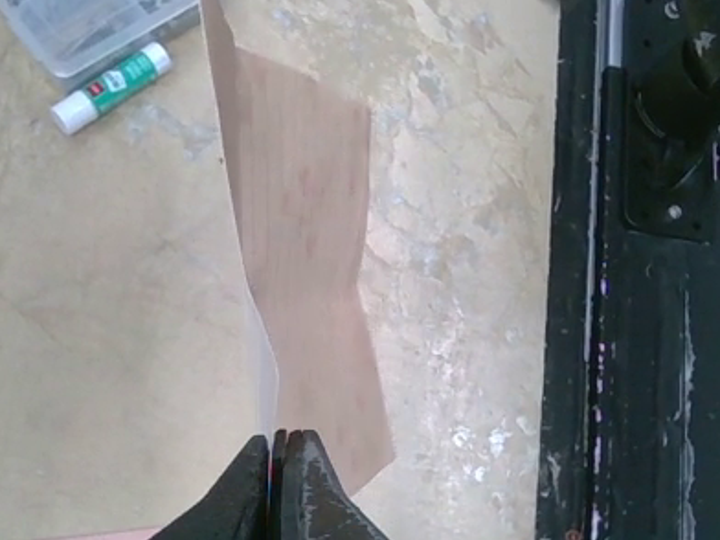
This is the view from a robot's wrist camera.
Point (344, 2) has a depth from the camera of 22.6 in.
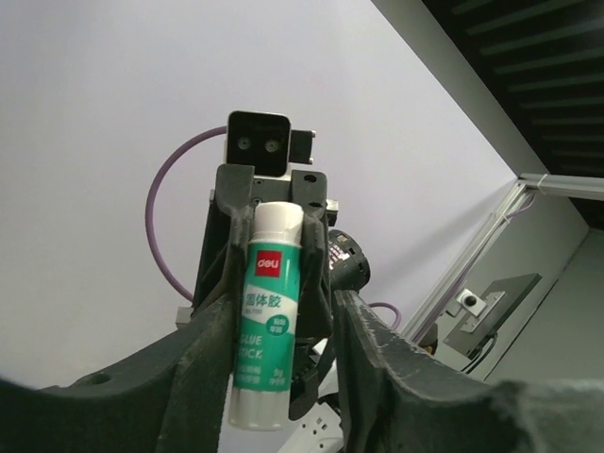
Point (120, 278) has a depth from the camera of 28.0 in.
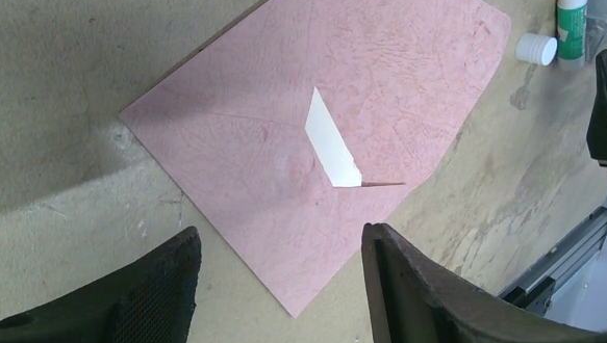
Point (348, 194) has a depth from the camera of 10.0 in.
